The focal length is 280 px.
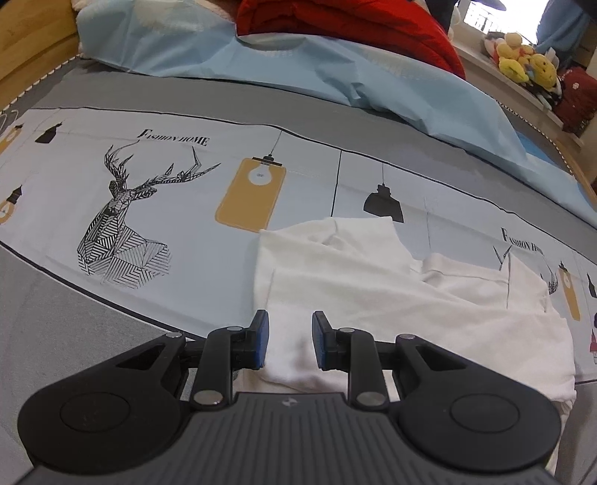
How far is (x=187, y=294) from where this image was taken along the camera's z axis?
0.251m

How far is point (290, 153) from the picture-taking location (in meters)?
0.384

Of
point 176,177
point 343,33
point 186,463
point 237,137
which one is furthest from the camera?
point 343,33

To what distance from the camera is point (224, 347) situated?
0.088 meters

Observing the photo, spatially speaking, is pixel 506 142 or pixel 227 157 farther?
pixel 506 142

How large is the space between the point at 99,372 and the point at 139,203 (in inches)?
11.31

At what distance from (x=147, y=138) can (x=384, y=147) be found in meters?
0.389

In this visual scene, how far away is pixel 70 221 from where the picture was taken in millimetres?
268

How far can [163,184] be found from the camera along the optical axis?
31.8cm

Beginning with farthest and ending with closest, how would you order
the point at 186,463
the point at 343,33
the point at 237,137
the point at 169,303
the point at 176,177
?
1. the point at 343,33
2. the point at 237,137
3. the point at 176,177
4. the point at 169,303
5. the point at 186,463

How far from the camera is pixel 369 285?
0.904 ft

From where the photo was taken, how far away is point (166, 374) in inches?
2.70

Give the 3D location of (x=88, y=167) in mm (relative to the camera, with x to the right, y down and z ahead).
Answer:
(-303, -124, 318)

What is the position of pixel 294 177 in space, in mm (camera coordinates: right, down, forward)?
(2, -97, 358)

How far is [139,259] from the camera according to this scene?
0.261m

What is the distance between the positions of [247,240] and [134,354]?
8.81 inches

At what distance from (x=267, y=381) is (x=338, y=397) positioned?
0.160m

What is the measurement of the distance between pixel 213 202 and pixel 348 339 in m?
0.258

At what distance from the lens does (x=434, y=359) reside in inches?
3.15

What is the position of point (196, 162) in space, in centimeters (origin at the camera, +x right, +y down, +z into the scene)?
(-12.9, -11.9, 34.6)

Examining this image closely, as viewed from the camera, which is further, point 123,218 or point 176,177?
point 176,177

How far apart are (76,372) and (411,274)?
1.221ft

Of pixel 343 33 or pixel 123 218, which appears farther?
pixel 343 33
